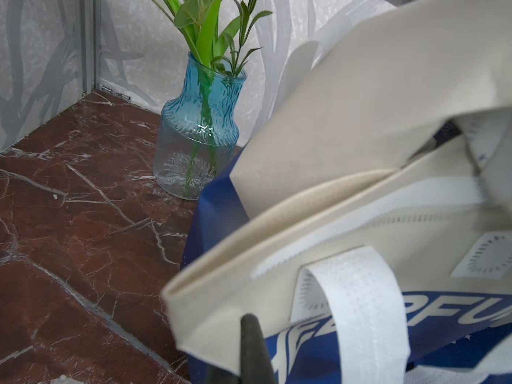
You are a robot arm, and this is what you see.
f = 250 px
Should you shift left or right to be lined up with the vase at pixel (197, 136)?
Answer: Left.
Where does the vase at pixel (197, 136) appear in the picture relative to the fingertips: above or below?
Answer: Above.
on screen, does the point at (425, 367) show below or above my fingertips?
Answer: Below.
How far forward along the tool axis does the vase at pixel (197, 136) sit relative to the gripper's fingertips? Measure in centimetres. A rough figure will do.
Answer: 28 centimetres.
